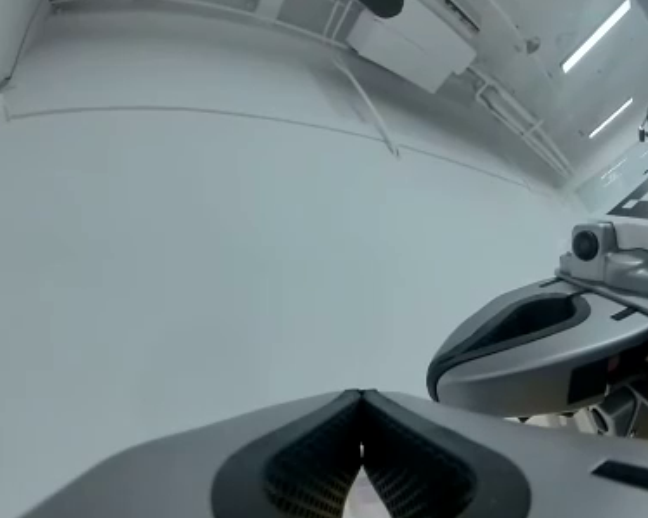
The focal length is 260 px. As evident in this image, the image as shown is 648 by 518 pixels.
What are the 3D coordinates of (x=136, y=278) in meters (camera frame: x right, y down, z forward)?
(-0.417, 0.041, 0.526)

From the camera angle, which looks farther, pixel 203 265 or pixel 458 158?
pixel 458 158

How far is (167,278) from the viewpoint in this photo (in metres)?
0.555

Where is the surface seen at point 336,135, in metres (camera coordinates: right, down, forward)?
(0.051, -0.571, 1.146)

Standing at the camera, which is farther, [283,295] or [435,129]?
[435,129]

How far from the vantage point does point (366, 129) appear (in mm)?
1321

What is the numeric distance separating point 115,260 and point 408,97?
8.091 ft

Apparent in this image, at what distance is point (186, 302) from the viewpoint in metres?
0.547

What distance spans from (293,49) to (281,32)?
147mm

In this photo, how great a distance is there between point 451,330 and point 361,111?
130.0 cm

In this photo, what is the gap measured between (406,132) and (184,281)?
1.567m

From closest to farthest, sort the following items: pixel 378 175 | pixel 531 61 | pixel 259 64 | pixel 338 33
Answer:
1. pixel 378 175
2. pixel 259 64
3. pixel 338 33
4. pixel 531 61

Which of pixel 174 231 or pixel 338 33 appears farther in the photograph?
pixel 338 33

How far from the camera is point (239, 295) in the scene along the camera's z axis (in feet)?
1.975

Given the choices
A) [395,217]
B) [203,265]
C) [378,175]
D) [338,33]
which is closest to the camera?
[203,265]

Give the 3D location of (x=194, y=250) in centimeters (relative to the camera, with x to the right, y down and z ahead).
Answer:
(-31.4, -2.1, 61.4)

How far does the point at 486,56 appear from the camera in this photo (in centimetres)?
217.2

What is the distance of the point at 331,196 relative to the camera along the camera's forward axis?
90.7 centimetres

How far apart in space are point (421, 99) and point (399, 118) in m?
0.965

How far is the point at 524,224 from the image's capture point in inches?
69.42

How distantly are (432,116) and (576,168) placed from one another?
5150 mm

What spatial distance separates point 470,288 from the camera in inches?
38.42

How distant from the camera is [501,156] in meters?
2.654
